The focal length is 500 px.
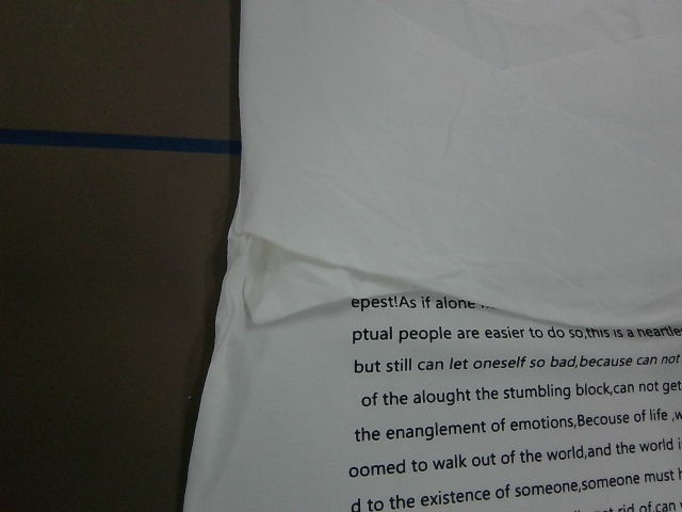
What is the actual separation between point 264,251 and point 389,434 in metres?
0.152

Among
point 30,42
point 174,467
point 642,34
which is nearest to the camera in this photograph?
point 174,467

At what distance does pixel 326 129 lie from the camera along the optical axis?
36.5 centimetres

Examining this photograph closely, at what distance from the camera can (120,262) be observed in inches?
12.59

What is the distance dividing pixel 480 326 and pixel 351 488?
14.5 centimetres

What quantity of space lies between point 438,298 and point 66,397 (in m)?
0.253

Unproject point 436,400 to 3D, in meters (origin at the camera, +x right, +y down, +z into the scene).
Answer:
(0.067, 0.100, 0.351)

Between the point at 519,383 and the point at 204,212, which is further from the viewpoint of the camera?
the point at 519,383

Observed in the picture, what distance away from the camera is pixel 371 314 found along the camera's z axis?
1.153ft

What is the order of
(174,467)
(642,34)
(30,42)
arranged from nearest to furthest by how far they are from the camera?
(174,467) → (30,42) → (642,34)

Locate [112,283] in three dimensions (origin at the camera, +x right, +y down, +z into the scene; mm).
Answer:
(-147, 15, 317)

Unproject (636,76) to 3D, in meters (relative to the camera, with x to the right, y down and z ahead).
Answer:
(0.262, -0.162, 0.438)

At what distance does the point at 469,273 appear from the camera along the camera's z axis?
0.372 m

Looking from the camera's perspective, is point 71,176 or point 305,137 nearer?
point 71,176

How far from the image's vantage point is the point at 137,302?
12.54 inches

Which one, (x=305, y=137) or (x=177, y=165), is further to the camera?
(x=305, y=137)

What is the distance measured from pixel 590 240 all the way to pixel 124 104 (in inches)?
14.41

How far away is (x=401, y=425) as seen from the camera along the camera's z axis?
1.124ft

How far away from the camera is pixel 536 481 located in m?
0.356

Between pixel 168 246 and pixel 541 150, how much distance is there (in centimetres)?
29.8

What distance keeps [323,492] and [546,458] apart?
0.165 metres

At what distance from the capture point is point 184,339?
1.053 ft

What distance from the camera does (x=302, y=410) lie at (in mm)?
330
